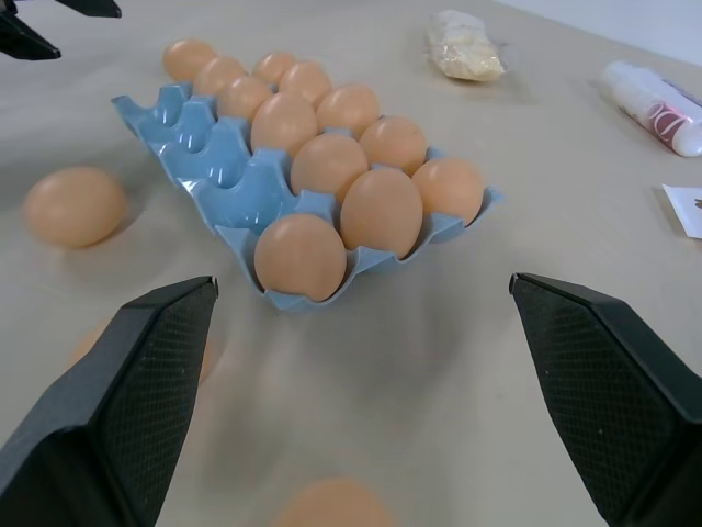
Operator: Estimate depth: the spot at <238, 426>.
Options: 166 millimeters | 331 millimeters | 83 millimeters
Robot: 166 millimeters
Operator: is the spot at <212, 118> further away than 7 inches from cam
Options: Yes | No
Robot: Yes
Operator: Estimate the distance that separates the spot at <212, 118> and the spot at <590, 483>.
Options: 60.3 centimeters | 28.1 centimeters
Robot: 28.1 centimeters
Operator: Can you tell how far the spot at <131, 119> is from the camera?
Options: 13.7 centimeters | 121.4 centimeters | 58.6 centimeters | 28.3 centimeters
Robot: 28.3 centimeters
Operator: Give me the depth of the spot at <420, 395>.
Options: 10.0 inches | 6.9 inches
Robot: 6.9 inches
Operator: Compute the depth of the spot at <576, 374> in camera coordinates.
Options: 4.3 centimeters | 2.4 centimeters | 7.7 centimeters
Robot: 7.7 centimeters
